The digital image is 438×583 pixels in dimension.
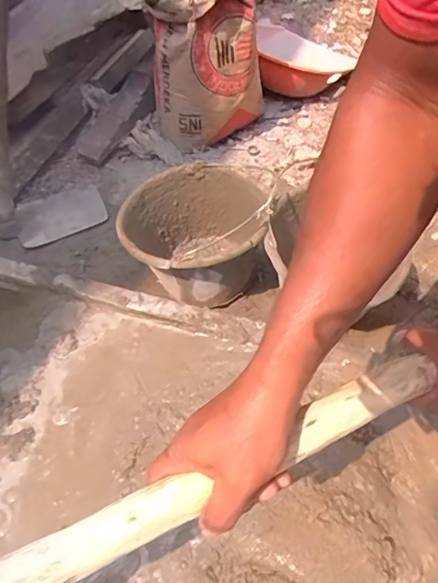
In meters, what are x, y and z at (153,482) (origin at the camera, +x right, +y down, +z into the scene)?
(-0.050, 0.146, 0.382)

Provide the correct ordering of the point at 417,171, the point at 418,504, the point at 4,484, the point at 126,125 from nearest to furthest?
the point at 417,171, the point at 418,504, the point at 4,484, the point at 126,125

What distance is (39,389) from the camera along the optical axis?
0.870 m

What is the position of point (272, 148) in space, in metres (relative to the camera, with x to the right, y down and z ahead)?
(0.157, -0.423, 1.408)

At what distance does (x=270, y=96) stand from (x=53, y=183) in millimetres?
718

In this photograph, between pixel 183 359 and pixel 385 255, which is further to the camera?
pixel 183 359

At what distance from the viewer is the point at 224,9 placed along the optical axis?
1137mm

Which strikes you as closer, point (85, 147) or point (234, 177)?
point (234, 177)

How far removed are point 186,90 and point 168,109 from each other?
0.261 ft

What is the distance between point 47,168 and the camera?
4.507 ft

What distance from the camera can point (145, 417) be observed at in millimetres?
821

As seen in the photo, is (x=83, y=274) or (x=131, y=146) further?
(x=131, y=146)

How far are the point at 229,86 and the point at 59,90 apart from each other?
500mm

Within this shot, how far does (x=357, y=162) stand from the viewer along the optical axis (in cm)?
33.9

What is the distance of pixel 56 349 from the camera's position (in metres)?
0.915

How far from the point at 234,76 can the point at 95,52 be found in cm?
44.0

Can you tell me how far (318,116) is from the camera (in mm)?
1504

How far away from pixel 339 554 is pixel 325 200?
0.509 m

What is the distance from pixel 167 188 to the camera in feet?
3.466

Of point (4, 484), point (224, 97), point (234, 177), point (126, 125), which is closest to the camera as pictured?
point (4, 484)

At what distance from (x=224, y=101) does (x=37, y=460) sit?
3.229ft

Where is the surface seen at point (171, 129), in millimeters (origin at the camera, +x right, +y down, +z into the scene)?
(-133, -458, 1345)

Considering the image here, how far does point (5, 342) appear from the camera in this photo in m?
1.020
